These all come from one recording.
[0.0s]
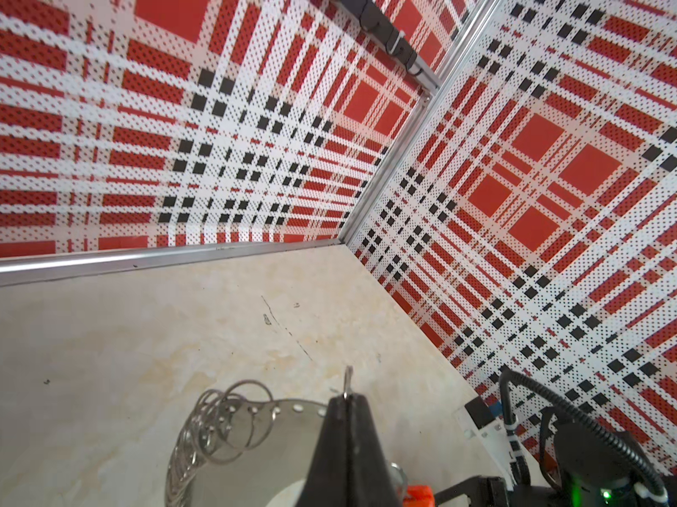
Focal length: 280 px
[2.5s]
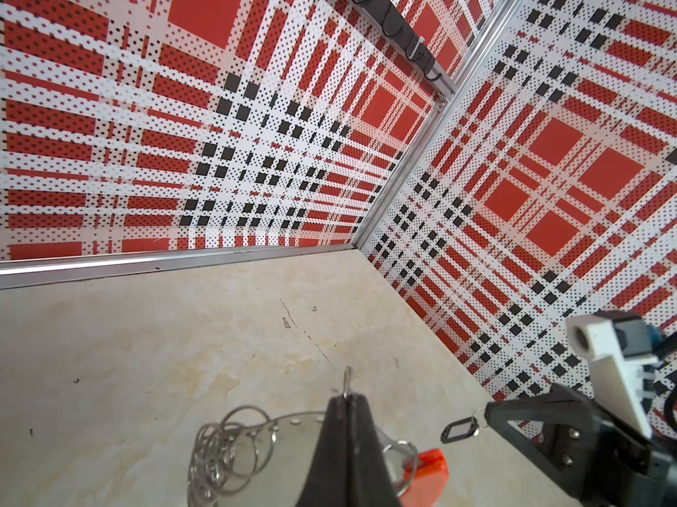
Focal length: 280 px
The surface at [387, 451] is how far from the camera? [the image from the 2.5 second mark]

21.7 cm.

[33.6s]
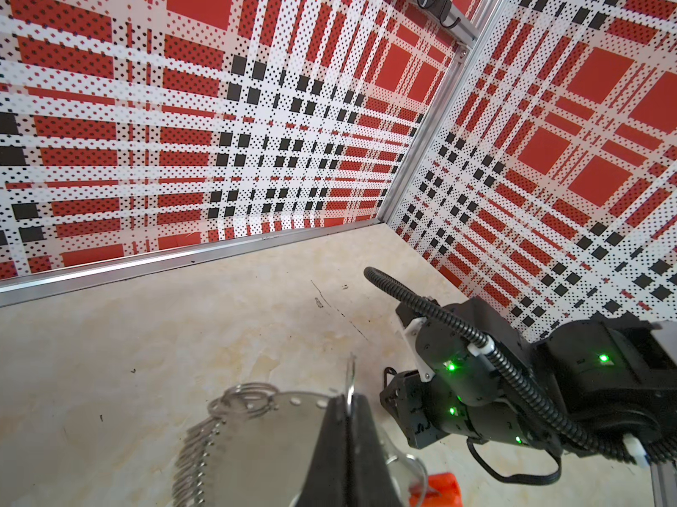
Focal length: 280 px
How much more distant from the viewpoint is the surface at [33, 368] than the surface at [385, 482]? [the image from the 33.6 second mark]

23.8 cm.

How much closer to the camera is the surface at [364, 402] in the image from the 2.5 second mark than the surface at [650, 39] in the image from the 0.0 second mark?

39.0 cm.

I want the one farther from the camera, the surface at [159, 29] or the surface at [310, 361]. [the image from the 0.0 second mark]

The surface at [310, 361].

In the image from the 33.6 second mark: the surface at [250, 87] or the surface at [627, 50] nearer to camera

The surface at [250, 87].

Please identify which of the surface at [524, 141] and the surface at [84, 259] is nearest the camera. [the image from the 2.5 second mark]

The surface at [84, 259].

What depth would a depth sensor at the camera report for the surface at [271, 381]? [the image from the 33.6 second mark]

37.2 cm.

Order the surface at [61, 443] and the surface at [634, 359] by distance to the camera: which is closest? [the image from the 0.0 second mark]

The surface at [61, 443].

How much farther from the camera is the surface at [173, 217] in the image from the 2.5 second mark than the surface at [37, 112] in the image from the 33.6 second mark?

19.3 cm.

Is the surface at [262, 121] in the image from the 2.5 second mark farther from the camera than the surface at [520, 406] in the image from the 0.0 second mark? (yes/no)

No.

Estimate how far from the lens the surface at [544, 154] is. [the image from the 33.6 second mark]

59.0 cm.

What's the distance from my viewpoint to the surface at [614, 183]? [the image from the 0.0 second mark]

52.4 cm.

